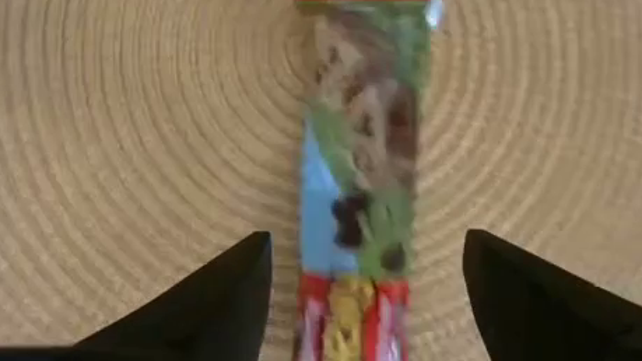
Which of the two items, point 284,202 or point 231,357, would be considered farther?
point 284,202

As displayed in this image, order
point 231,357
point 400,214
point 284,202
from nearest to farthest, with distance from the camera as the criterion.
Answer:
point 231,357 < point 400,214 < point 284,202

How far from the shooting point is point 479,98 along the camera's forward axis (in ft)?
0.48

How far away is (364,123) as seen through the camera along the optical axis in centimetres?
12.1

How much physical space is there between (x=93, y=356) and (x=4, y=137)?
0.13m

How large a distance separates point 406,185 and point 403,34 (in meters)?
0.04

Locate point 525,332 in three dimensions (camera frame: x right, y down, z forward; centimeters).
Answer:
(3.5, 2.6, 7.8)

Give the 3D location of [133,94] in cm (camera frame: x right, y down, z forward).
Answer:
(-5.8, -2.7, 13.9)

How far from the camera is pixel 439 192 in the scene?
0.15 metres

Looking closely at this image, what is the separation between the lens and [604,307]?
6.6 centimetres

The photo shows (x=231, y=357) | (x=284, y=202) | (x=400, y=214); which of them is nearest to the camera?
(x=231, y=357)

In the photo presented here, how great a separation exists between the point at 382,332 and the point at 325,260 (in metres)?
0.03

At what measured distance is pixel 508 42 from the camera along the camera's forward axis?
149 mm

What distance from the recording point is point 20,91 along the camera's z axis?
0.447 feet

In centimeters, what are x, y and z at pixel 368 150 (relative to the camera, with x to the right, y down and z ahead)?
(1.3, -0.8, 12.1)

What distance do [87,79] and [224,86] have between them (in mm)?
42

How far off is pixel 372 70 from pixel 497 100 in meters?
0.05

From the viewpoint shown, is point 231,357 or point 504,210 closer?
point 231,357

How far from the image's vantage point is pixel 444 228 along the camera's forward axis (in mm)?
146

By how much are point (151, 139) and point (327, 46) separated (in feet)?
0.20

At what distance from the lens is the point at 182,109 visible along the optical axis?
0.14 meters

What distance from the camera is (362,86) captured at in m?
0.12

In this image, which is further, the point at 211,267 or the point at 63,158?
the point at 63,158
